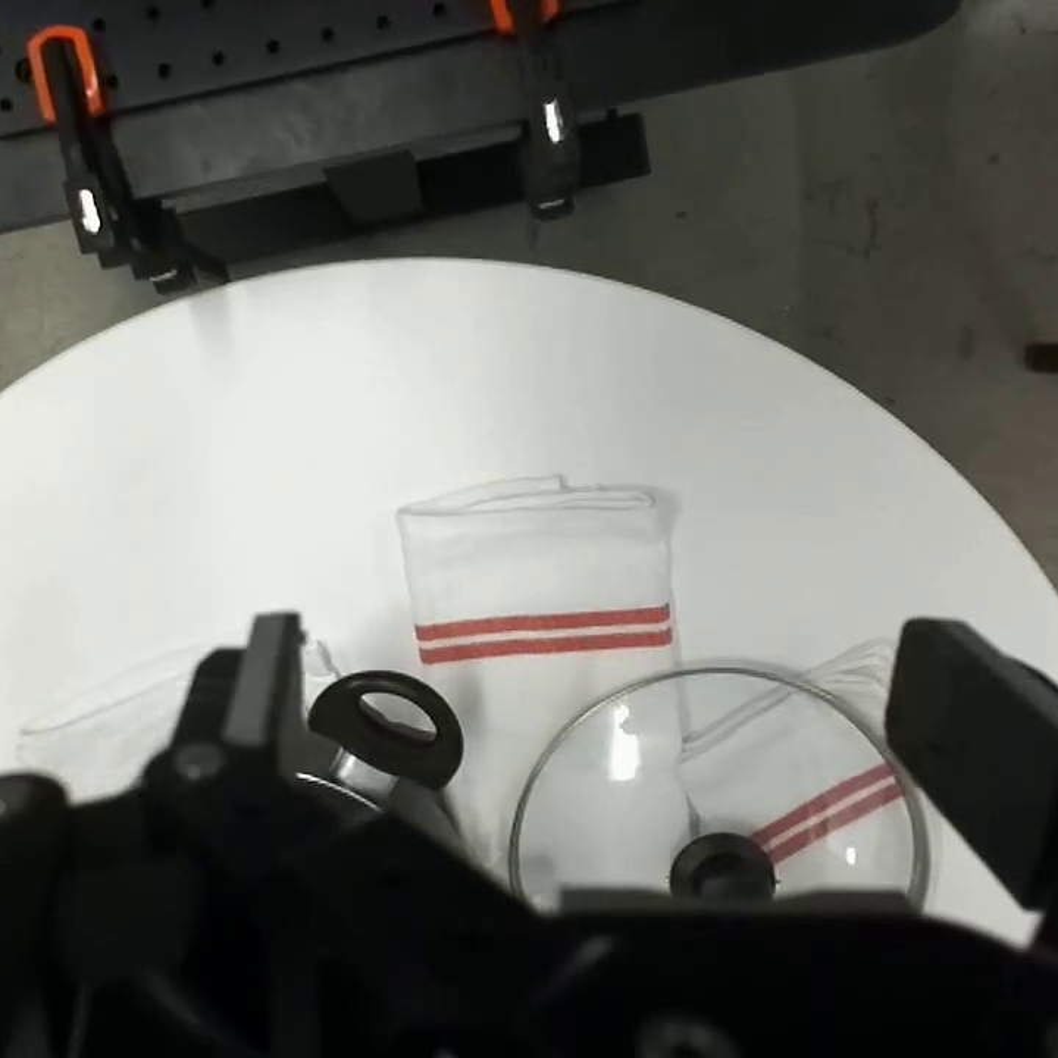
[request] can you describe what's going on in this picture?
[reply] a gripper is hovering over a round white table that has folded white cloths, a clear lid with a black knob, and part of a pot with a black handle on it. two of the cloths show red stripes. behind the table there's a dark surface with small holes and some black and orange clamps on a grey floor.
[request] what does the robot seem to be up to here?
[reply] probably handling cookware and cloths on a table
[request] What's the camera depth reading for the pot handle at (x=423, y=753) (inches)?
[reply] 22.4 in
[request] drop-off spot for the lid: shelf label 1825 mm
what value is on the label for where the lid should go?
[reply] 1825 mm
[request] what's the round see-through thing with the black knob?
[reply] it's a glass pot lid.
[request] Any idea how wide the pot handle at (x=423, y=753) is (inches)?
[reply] 2.0 in
